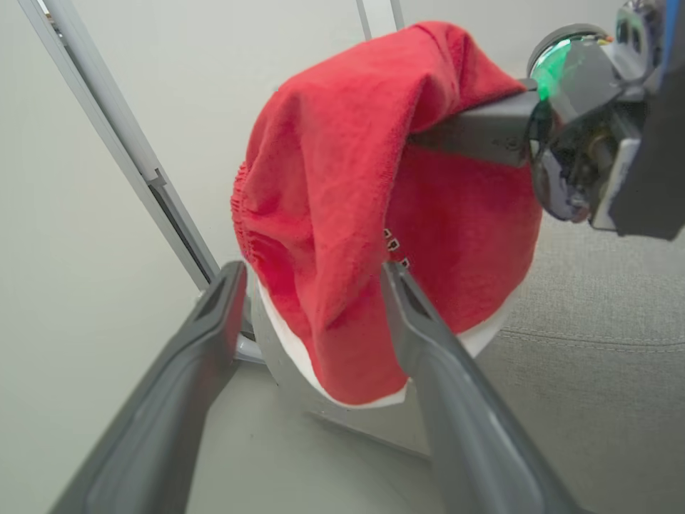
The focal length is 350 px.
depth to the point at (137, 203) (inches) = 24.3
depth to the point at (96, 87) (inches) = 21.6
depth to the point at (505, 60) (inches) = 41.8
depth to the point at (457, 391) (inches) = 2.6
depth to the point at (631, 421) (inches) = 10.9
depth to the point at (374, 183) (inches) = 4.0
